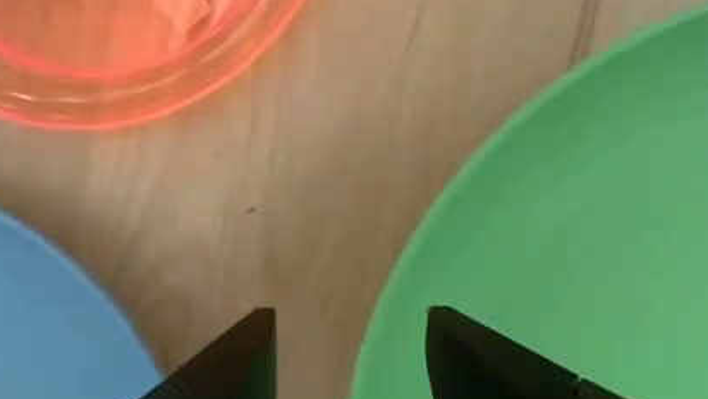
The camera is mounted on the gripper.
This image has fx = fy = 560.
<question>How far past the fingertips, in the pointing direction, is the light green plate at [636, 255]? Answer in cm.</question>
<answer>Approx. 6.2 centimetres.</answer>
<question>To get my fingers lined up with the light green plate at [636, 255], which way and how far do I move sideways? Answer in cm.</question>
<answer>Right: 9.4 centimetres.</answer>
